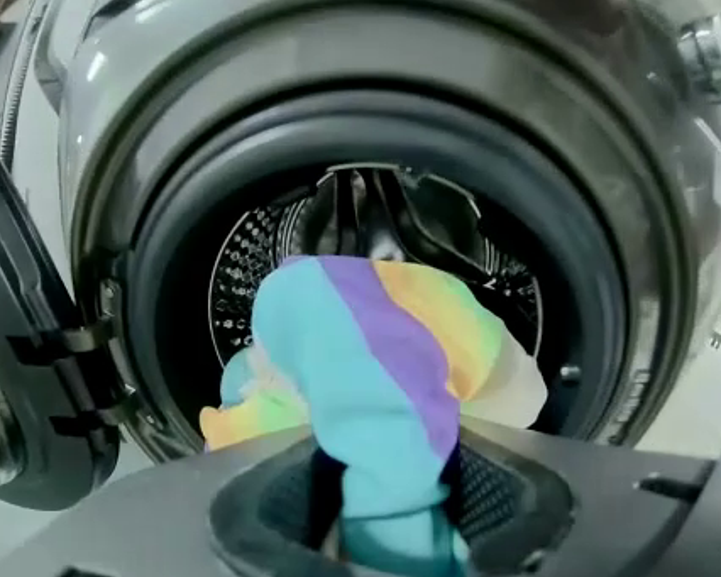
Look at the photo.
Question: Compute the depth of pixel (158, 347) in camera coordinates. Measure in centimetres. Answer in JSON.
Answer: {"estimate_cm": 18.3}

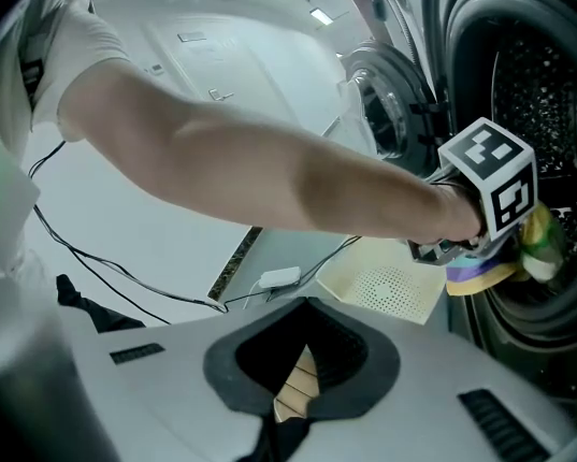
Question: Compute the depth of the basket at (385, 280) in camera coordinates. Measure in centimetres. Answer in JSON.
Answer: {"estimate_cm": 55.1}

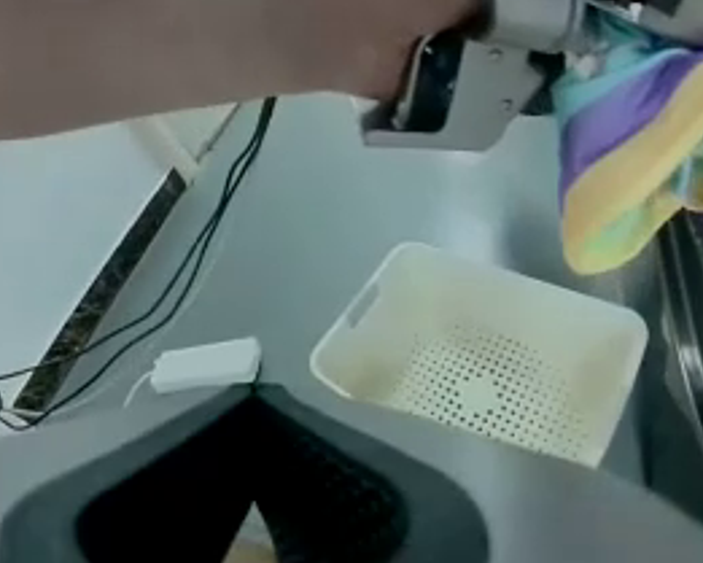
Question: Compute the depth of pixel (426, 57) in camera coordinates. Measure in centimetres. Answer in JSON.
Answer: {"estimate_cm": 13.3}

